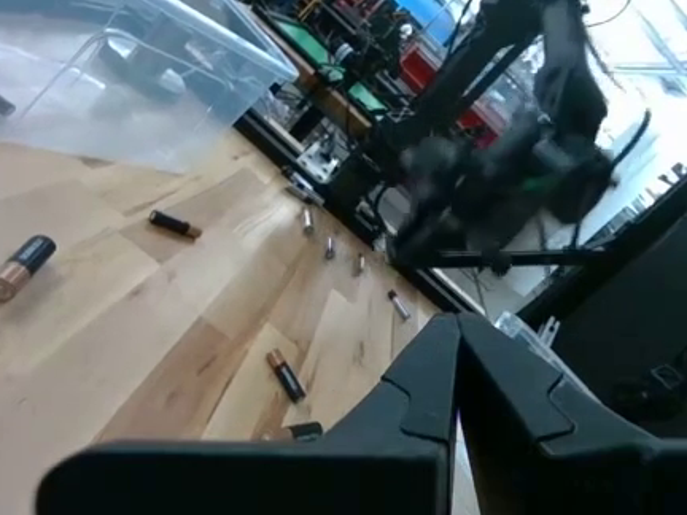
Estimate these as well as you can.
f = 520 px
<question>How far is the black-and-copper battery seen at (13, 275) beyond where the jaws currently end, along the gripper axis, in centimetres?</question>
<answer>14.9 centimetres</answer>
<question>gripper to the black-and-copper battery seen at (13, 275): go left or go right?</question>
<answer>left</answer>
